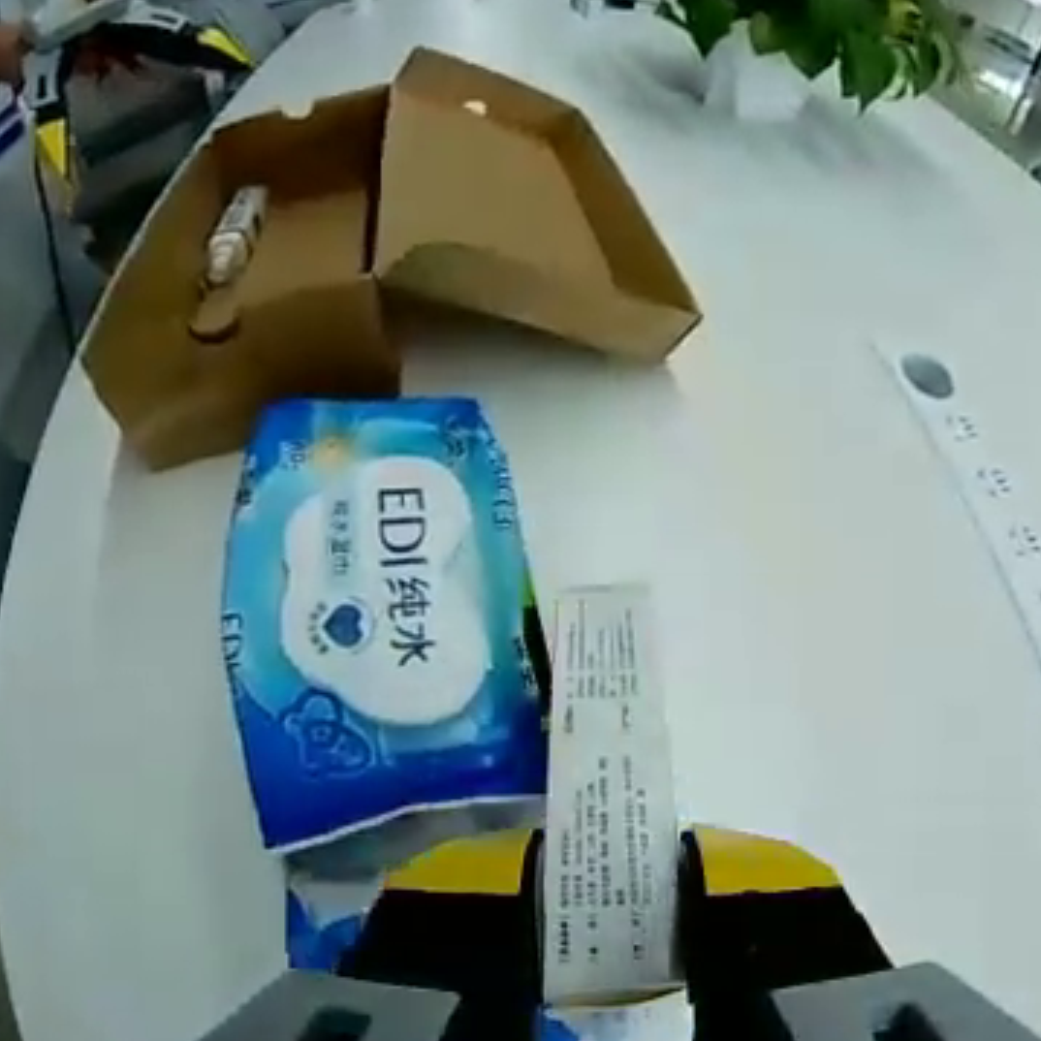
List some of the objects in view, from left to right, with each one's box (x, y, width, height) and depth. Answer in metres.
brown cardboard box: [84, 49, 614, 419], 0.306 m
white small tube: [206, 186, 62, 102], 0.334 m
blue wet wipes pack: [221, 398, 326, 454], 0.209 m
blue plastic wrapper: [285, 893, 78, 78], 0.151 m

